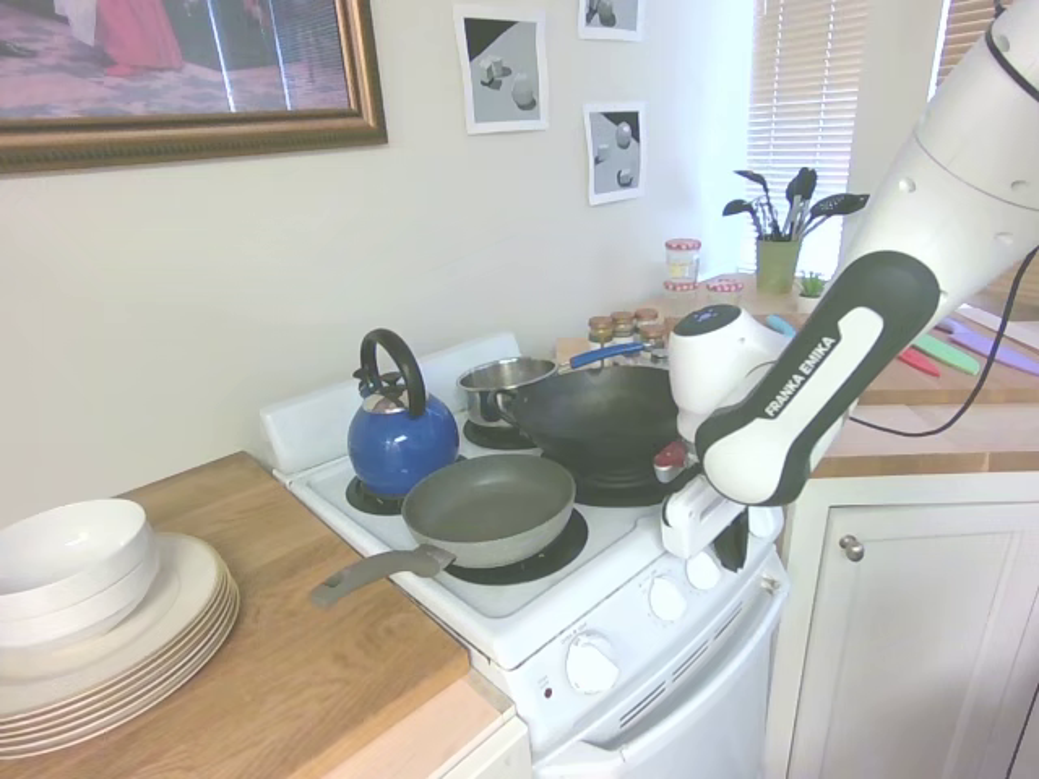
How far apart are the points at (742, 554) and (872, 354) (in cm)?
41.0
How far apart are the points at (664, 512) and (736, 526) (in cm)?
13.7
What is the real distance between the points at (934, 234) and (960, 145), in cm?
5.3
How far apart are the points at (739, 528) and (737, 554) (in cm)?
3.7
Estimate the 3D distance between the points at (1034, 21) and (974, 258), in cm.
13.0
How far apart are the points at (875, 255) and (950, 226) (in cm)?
4.3
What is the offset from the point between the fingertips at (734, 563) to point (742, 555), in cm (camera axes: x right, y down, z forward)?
0.5, -1.4, -1.5
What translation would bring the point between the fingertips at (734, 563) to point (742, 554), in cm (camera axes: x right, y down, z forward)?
0.4, -1.6, -1.6
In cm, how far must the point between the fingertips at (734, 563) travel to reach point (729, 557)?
3.0
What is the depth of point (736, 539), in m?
0.759
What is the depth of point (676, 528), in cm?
67.7
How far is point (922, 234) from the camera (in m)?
0.408
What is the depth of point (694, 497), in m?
0.671
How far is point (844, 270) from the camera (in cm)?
44.4
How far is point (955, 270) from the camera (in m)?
0.405
